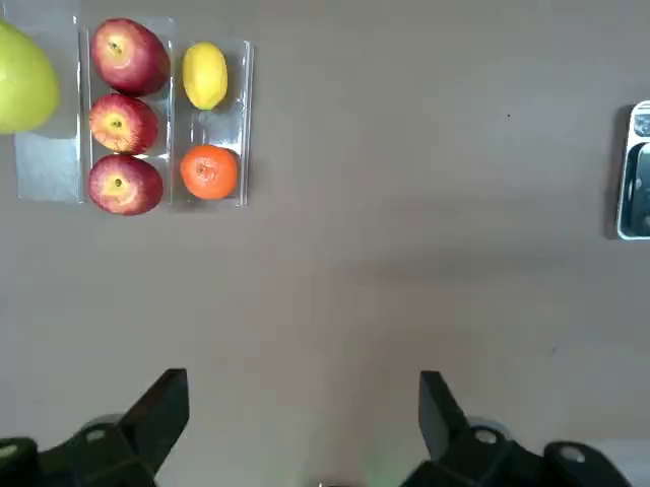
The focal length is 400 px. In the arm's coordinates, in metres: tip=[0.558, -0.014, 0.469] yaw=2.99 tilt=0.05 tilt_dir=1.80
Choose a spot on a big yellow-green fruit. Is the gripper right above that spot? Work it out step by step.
Big yellow-green fruit: pixel (27, 76)
Where the gripper would land: (321, 229)
Offset right in the image ≈ -0.287 m
Offset up in the image ≈ 0.180 m
Image right, in the arm's axes = (cos(yaw), sin(yaw)) = (cos(2.99), sin(2.99)) = (-0.989, 0.151)
Image up, in the arm's axes = (-sin(yaw), cos(yaw)) = (-0.151, -0.989)
Move = offset right · image right + offset up · image up = -0.287 · (-0.989, 0.151) + 0.180 · (-0.151, -0.989) = (0.257, -0.221) m
Goal = tip + move = (0.558, -0.014) + (0.257, -0.221) = (0.815, -0.235) m
Length of the move = √(0.257² + (-0.221)²) = 0.339 m
Lined up (within 0.02 m)? 0.339 ≥ 0.02, so no
